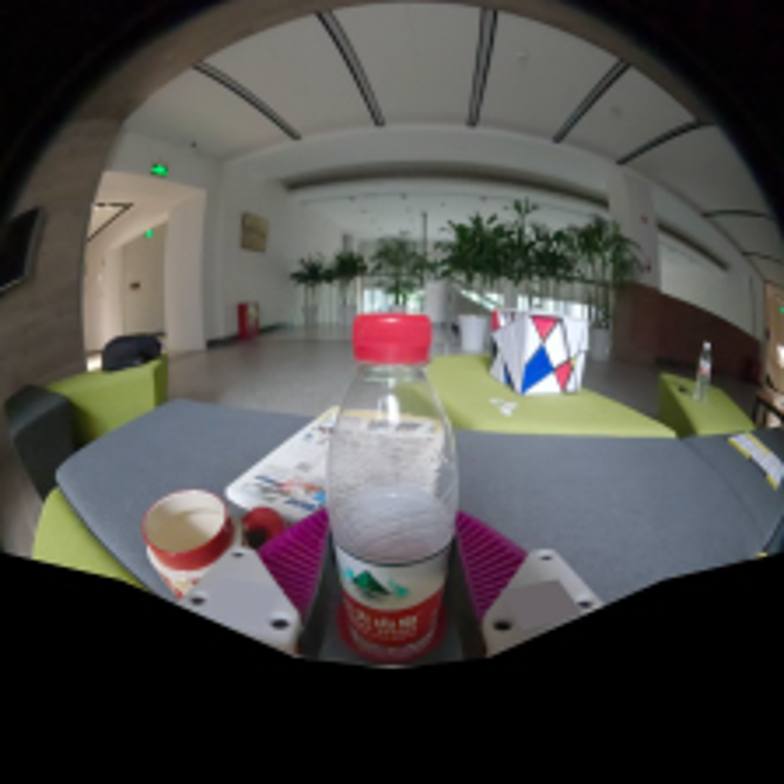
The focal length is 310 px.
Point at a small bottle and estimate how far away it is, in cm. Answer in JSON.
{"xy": [390, 460], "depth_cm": 11.6}
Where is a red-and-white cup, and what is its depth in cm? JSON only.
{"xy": [187, 533], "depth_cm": 17.4}
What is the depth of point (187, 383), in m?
2.307
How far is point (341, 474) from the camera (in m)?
0.123
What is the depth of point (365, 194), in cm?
567.8
